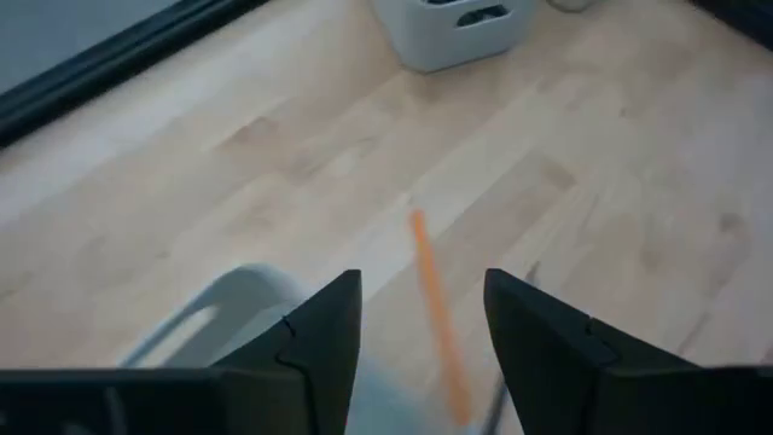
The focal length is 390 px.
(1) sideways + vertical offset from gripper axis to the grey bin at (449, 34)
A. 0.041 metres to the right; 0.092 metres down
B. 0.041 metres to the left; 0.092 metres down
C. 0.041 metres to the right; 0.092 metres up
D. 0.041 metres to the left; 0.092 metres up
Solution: C. 0.041 metres to the right; 0.092 metres up
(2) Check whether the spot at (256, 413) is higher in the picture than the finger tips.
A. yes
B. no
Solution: B. no
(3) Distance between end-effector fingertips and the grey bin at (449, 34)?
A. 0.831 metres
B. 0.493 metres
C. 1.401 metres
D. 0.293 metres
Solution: D. 0.293 metres
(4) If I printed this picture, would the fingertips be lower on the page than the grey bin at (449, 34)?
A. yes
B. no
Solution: A. yes
